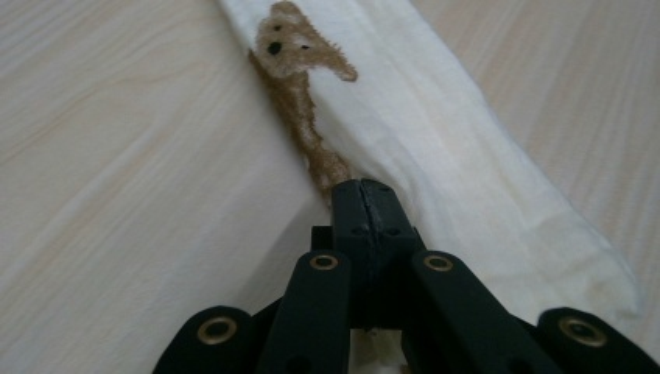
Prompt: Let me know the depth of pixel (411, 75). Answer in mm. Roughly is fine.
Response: Close to 126 mm.

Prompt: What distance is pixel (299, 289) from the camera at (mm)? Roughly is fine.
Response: Maybe 64 mm.

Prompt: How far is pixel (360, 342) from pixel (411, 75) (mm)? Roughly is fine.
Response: Around 93 mm, point to point.

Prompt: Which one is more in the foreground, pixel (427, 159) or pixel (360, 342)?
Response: Going with pixel (360, 342).

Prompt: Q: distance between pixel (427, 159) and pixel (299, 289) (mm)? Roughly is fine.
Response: approx 63 mm

